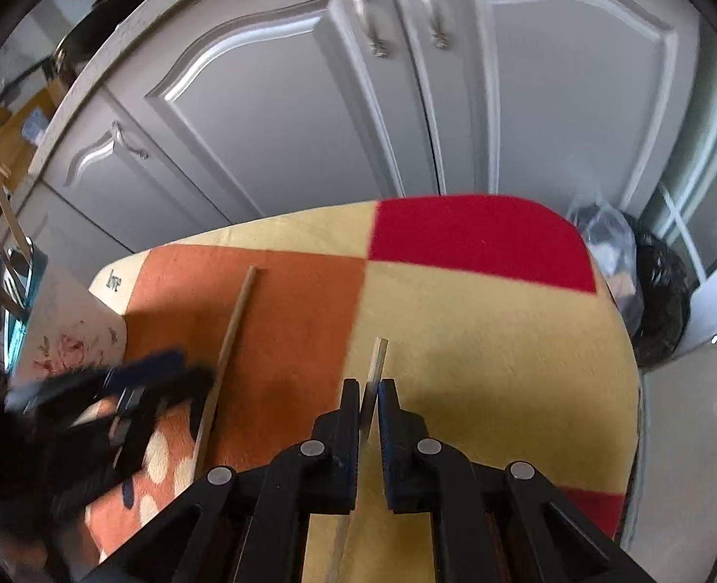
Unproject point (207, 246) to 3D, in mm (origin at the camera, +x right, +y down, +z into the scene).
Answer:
(-129, -40, 231)

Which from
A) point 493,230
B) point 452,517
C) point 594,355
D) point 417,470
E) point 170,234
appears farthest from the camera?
point 170,234

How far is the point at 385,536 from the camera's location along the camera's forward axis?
10.2cm

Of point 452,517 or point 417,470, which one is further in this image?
point 417,470

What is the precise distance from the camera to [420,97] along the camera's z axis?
12.88 inches

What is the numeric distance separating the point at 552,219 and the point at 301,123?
367mm

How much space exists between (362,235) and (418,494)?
146 mm

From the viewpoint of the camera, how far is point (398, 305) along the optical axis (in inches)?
5.99

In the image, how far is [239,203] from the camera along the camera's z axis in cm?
55.2

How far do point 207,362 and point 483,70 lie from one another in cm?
41.9

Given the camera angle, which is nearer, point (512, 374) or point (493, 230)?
point (512, 374)

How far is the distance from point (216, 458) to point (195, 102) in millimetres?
456

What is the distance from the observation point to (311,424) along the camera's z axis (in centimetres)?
13.8

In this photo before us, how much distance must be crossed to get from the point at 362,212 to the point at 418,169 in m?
0.311

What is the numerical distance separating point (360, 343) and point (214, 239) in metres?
0.163

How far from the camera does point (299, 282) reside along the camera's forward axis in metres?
0.179

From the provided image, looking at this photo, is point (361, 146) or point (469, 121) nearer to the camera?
point (469, 121)

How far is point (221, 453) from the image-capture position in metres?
0.143

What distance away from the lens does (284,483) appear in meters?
0.061

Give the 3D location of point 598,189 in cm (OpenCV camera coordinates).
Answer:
(42.3, -19.2, 38.3)

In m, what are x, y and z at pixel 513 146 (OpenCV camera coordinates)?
(0.229, -0.221, 0.366)

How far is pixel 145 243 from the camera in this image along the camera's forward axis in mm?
701

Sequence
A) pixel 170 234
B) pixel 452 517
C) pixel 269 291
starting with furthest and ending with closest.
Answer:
pixel 170 234, pixel 269 291, pixel 452 517
